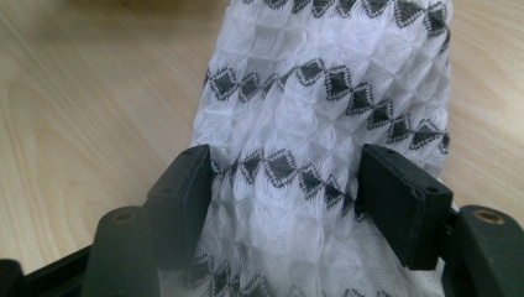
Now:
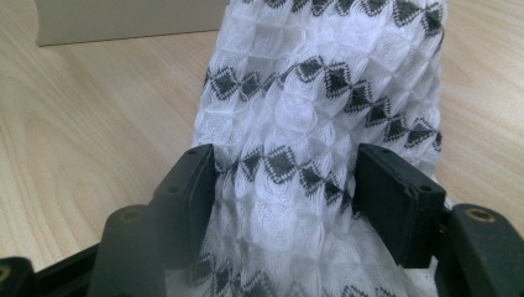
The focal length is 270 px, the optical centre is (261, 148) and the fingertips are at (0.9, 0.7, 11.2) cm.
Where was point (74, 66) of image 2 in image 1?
[84, 71]
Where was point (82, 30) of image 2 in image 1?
[92, 33]
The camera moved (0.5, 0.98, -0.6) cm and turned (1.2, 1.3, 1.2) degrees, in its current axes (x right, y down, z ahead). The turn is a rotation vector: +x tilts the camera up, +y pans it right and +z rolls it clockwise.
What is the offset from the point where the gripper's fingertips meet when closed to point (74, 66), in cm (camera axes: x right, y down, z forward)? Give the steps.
Match in image 1: (84, 71)
Lens distortion: small
With the camera's turn undone = (84, 71) rotated by (-1.2, -1.3, -1.2) degrees = (75, 80)
Shift in y = 80 − 66 = 14 px
Pixels from centre = 80 − 148 = -68 px
Depth = (focal length × move down − pixels from centre × move ahead) ÷ shift = (270 × 0.98 − (-68) × (-0.6)) ÷ 14 = (264.6 − 40.8) ÷ 14 = 223.8 ÷ 14 = 16.0 cm
Right of the camera = (x − centre x) × depth ÷ focal length = (74 − 261) × 16.0 ÷ 270 = -11.1 cm
Down from the camera = (y − centre y) × depth ÷ focal length = (66 − 148) × 16.0 ÷ 270 = -4.9 cm
From the fingertips = (right, down, depth) − fingertips = (-11.1, -4.9, 16.0) − (0.9, 0.7, 11.2) = (-12.0, -5.6, 4.8) cm
Between the fingers? no
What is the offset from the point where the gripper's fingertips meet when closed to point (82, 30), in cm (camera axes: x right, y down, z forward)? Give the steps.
Match in image 1: (92, 33)
Lens distortion: small
With the camera's turn undone = (92, 33) rotated by (-1.2, -1.3, -1.2) degrees = (83, 42)
Shift in y = 42 − 30 = 12 px
Pixels from centre = 42 − 148 = -106 px
Depth = (focal length × move down − pixels from centre × move ahead) ÷ shift = (270 × 0.98 − (-106) × (-0.6)) ÷ 12 = (264.6 − 63.6) ÷ 12 = 201 ÷ 12 = 16.8 cm
Right of the camera ≈ -11.3 cm
Down from the camera ≈ -7.4 cm
From the fingertips = (right, down, depth) − fingertips = (-11.3, -7.4, 16.8) − (0.9, 0.7, 11.2) = (-12.2, -8.1, 5.6) cm
Between the fingers? no
